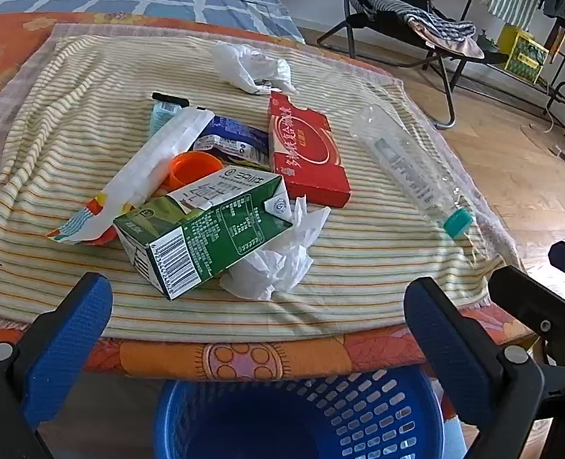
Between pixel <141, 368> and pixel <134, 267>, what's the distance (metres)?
0.076 m
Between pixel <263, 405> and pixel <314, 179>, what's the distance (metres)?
0.343 m
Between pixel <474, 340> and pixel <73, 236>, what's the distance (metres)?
0.251 m
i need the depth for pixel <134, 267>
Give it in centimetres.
24.1 cm
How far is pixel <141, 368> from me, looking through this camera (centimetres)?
20.3 cm
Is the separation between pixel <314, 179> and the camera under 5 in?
no
